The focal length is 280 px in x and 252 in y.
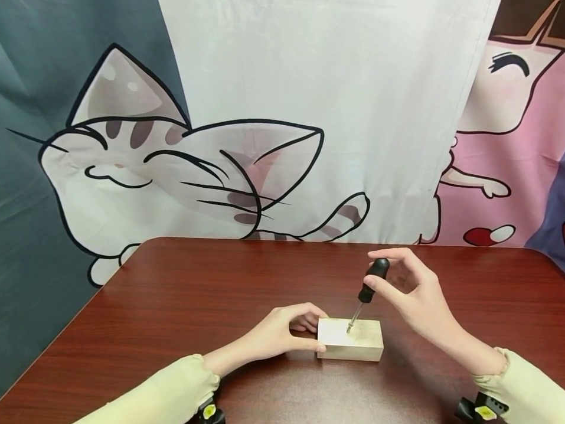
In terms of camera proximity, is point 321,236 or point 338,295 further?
point 321,236

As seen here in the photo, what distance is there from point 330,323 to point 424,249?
37.1cm

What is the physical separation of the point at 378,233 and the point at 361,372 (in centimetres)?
34.1

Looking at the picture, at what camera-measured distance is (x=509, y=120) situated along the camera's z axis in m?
0.45

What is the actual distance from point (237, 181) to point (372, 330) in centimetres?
40.4

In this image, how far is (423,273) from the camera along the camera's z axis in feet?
1.03

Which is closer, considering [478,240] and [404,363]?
[404,363]

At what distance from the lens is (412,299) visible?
1.026 ft

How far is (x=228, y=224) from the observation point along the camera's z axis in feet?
2.25

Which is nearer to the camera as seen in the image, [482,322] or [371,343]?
[371,343]

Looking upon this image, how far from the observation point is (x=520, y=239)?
605 mm

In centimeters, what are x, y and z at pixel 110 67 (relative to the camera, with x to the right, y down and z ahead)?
(-27.5, -25.9, 48.0)

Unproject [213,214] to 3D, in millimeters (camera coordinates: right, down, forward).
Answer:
(-160, 6, 668)

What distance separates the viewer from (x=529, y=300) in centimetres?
49.5

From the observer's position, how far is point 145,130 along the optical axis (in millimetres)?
547

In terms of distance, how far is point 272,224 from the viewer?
2.186 feet

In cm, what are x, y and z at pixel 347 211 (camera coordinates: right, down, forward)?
(14.6, -0.2, 61.0)

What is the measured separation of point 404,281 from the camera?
1.211 ft

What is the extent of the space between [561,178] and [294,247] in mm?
594

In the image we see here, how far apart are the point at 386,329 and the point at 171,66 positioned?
0.61 m

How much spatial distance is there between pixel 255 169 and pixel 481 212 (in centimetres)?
51.4

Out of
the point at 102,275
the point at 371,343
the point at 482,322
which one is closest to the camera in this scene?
the point at 371,343

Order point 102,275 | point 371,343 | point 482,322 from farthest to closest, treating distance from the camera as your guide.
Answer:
point 102,275 → point 482,322 → point 371,343
